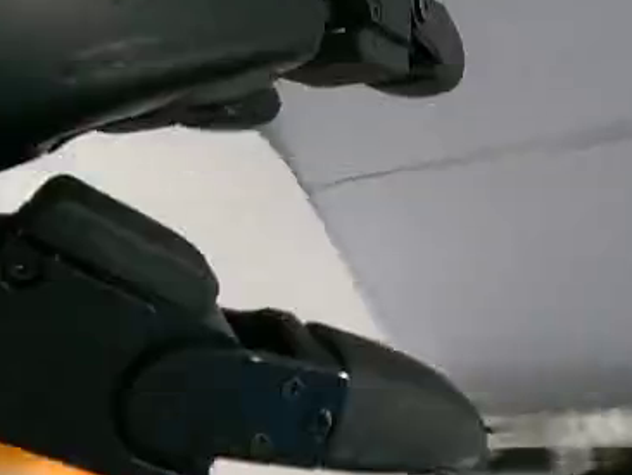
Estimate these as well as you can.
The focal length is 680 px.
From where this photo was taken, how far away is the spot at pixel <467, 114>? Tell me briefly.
The spot at pixel <467, 114> sits 44.2 centimeters from the camera.
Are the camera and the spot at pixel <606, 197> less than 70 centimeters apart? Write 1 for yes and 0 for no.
1
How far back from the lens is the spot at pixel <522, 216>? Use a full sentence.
The camera is separated from the spot at pixel <522, 216> by 49.8 centimeters.
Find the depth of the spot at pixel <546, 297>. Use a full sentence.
In camera coordinates, the spot at pixel <546, 297> has a depth of 55.9 centimeters.
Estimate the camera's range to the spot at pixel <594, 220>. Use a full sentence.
From the viewpoint of this photo, the spot at pixel <594, 220> is 48.4 centimeters away.
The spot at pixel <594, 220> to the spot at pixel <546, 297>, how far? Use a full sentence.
Measured in 3D, the distance from the spot at pixel <594, 220> to the spot at pixel <546, 297> is 9.8 centimeters.
